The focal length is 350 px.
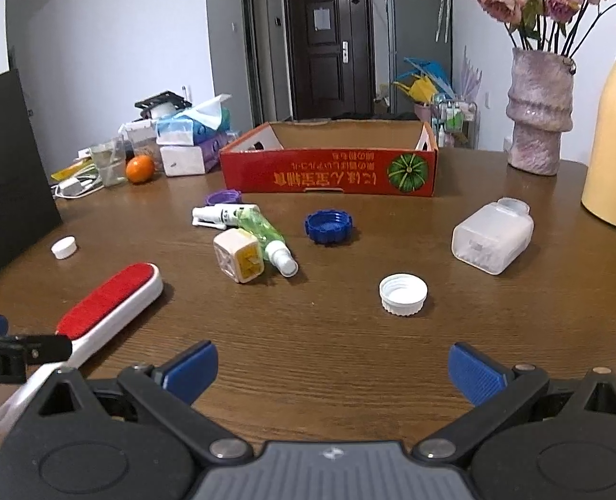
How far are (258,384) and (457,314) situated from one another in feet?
0.569

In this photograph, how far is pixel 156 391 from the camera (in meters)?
0.075

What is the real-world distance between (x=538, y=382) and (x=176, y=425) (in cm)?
8.5

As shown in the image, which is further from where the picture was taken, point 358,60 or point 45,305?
point 358,60

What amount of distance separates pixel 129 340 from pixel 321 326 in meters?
0.176

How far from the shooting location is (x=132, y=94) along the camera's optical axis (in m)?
2.761

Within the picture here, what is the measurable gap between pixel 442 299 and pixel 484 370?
0.211 metres

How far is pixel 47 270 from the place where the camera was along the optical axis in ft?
1.373

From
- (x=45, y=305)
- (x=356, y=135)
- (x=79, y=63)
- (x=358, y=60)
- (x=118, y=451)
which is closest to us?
(x=118, y=451)

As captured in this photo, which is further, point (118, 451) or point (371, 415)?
point (371, 415)

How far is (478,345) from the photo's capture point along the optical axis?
24.6cm

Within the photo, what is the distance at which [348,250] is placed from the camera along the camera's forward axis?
0.383 metres

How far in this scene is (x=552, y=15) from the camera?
14.41 inches

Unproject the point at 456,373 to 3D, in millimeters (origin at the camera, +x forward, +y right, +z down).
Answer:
(118, 55, 46)

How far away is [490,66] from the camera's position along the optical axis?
154.6 centimetres

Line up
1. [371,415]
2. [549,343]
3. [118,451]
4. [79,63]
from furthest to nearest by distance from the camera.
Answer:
[79,63] → [549,343] → [371,415] → [118,451]

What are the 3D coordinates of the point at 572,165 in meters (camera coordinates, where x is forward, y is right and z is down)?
(0.616, 0.587, -0.196)

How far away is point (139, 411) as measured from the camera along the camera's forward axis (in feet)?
0.233

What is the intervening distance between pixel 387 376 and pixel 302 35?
4.973 m

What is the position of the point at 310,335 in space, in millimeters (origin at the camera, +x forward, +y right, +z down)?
(279, 1, 69)

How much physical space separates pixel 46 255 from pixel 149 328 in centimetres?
32.6

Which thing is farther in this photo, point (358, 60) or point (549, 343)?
point (358, 60)

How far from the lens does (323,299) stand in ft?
1.041
